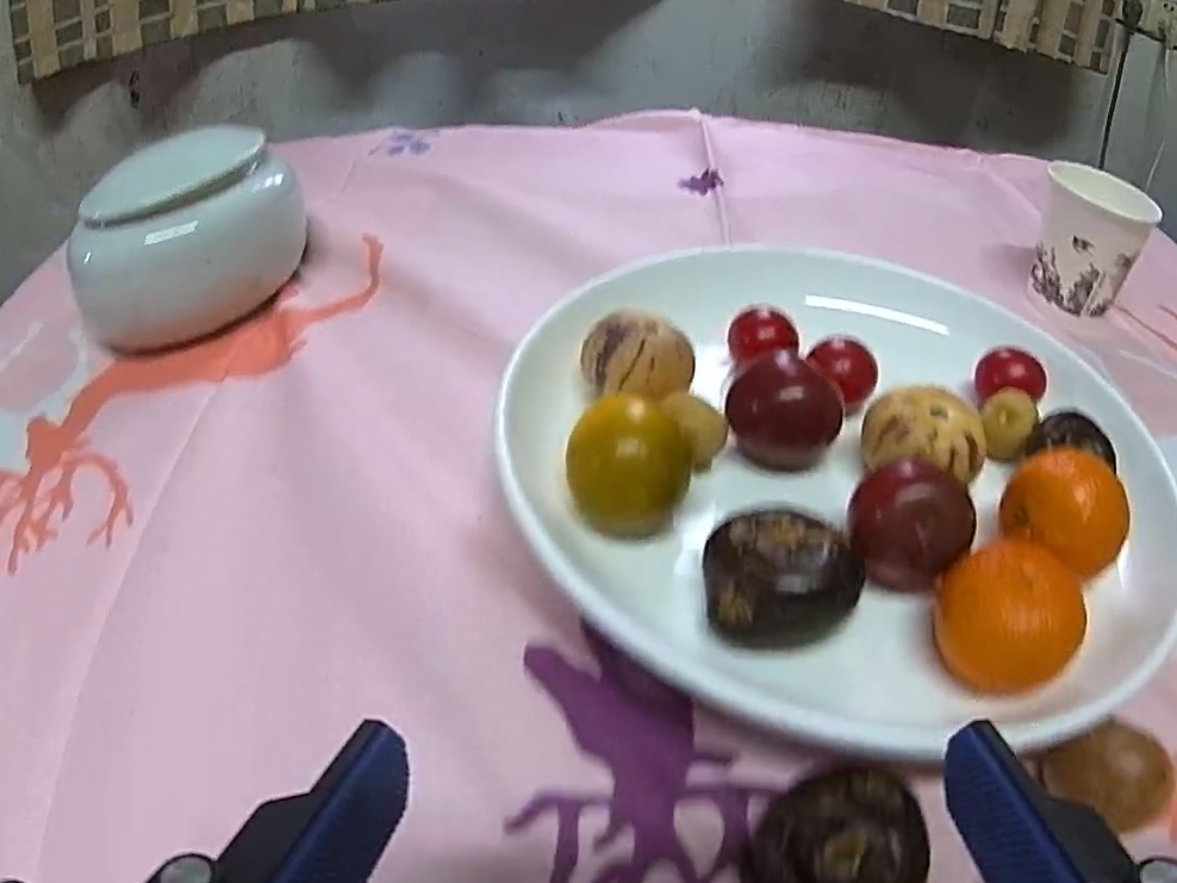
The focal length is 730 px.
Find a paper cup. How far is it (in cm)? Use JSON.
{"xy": [1100, 222], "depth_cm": 31.9}
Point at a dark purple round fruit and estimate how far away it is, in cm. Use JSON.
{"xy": [908, 517], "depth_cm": 20.6}
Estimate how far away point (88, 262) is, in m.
0.253
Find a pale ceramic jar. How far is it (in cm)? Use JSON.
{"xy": [193, 227], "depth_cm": 26.8}
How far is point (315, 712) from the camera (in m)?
0.183
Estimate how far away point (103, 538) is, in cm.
21.2
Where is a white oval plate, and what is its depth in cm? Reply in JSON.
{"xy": [875, 690], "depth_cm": 20.0}
